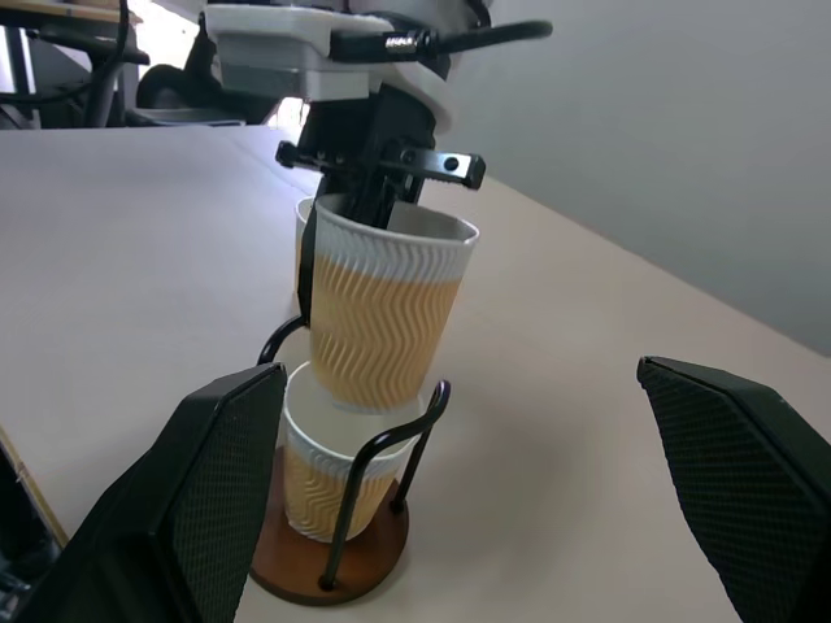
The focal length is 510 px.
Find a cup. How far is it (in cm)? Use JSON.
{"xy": [384, 291], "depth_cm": 20.0}
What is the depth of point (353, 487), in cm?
21.6
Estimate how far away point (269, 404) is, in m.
0.09
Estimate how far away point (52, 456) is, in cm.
28.9
